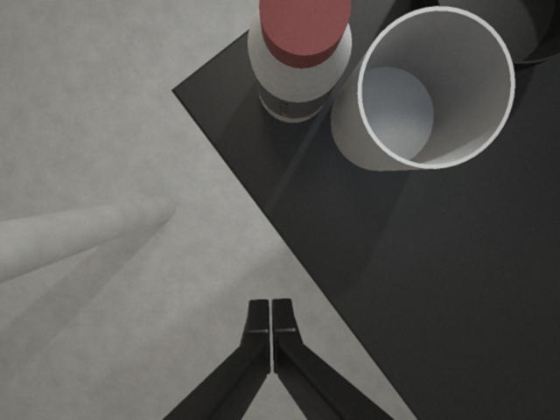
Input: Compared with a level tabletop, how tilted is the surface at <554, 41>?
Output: Roughly 81 deg
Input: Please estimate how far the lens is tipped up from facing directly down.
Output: Roughly 6 deg
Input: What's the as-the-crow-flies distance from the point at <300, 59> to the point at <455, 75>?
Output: Roughly 97 millimeters
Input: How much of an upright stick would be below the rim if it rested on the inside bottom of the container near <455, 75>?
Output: Roughly 64 millimeters
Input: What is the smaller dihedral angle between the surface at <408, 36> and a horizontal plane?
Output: Roughly 90 deg
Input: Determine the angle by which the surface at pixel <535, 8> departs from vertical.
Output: Roughly 90 deg
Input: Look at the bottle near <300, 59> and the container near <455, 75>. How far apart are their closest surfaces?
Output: Roughly 5 millimeters
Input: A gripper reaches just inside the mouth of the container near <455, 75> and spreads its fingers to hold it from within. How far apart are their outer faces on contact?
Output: Roughly 60 millimeters
